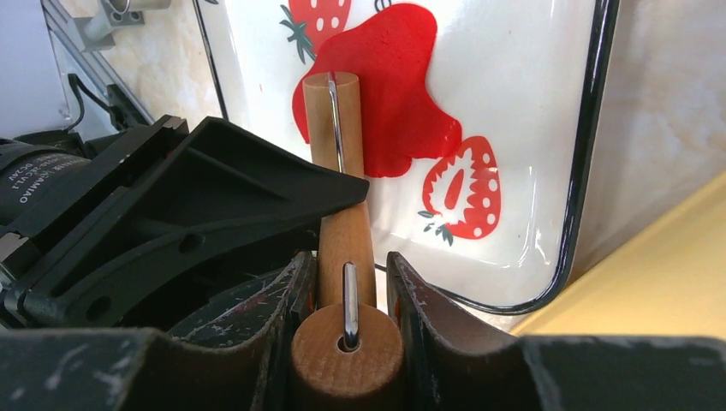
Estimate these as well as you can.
From where the picture was taken, point column 52, row 189 is about 13 centimetres away.
Point column 422, row 338 and point column 667, row 161 sit about 13 centimetres from each other.
The camera is separated from point column 689, row 44 by 12 centimetres.
